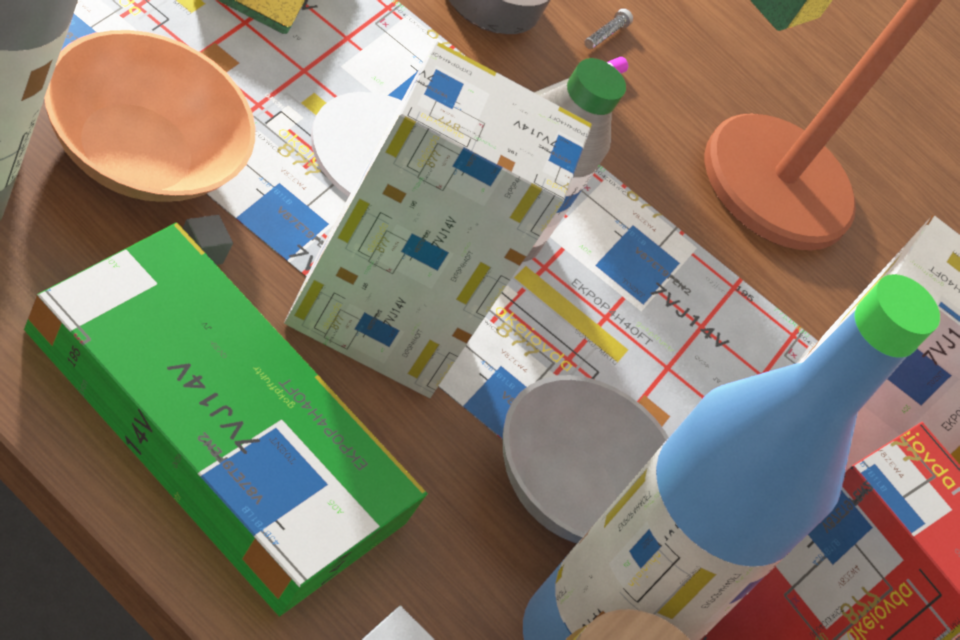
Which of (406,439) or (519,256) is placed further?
(406,439)

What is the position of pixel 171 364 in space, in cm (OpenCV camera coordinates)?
(-15.3, 2.2, 97.0)

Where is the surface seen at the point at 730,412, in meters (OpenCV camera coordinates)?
(0.110, 0.041, 0.857)

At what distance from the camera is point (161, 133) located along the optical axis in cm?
109.6

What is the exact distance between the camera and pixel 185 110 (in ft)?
3.624

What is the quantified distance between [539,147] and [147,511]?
0.261m

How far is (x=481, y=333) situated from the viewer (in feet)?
3.637

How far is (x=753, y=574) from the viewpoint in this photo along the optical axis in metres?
0.892

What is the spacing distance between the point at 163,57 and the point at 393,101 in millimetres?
153

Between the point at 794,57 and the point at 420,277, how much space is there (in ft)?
1.607

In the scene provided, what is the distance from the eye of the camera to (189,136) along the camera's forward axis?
1101 mm

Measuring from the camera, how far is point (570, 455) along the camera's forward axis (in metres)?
1.076

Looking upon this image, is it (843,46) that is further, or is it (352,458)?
(843,46)

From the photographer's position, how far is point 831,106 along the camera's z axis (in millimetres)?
1229

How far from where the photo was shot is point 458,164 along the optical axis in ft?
3.091

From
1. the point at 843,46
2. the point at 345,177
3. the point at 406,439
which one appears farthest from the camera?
the point at 843,46

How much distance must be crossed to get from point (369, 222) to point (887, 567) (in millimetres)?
305
